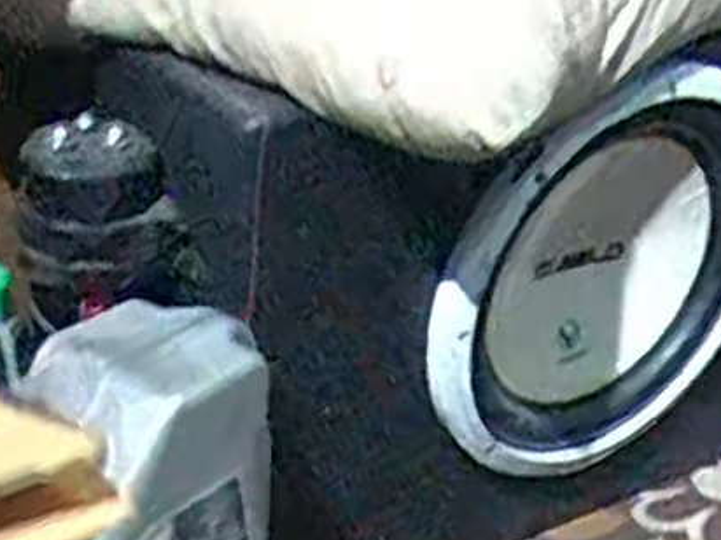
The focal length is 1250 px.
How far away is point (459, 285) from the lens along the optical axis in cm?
79.7

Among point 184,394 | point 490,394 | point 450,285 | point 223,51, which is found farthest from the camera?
point 490,394

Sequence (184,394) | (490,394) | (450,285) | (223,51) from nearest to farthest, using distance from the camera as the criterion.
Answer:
(184,394)
(223,51)
(450,285)
(490,394)

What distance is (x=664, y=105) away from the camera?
849 millimetres

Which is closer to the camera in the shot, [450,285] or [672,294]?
[450,285]

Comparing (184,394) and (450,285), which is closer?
(184,394)

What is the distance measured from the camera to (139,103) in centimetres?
72.6

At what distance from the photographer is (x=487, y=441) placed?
35.10 inches

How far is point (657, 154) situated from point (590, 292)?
0.366ft

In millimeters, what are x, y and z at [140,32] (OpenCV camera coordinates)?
(-130, -141, 739)

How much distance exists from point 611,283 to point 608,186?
3.37 inches

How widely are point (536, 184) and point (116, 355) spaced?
0.31 m

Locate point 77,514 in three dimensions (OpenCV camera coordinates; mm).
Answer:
(-83, 72, 360)

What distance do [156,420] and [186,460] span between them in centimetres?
3.3

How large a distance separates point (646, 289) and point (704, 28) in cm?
22.2

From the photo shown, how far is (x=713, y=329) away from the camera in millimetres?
1000

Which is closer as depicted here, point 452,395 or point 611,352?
point 452,395

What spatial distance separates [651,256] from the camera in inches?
37.52

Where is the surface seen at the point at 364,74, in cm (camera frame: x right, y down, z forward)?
(0.2, -10.0, 64.6)

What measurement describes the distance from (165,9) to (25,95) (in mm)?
227

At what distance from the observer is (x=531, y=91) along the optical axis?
64.2cm

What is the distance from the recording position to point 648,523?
102.8 cm

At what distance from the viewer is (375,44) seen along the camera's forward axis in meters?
0.66
